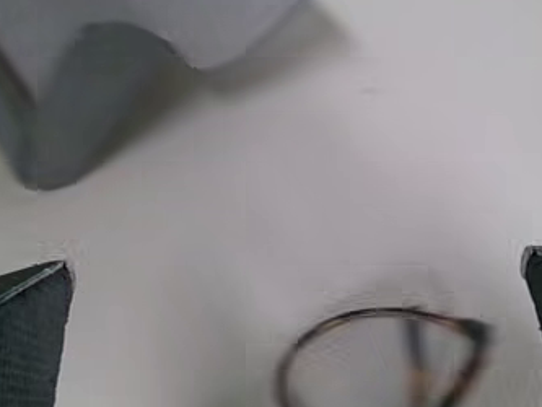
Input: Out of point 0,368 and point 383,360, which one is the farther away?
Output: point 383,360
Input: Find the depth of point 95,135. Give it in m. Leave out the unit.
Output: 0.208
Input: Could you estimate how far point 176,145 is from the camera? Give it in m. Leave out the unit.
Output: 0.215
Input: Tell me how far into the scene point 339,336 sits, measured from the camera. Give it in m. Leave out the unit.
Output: 0.186
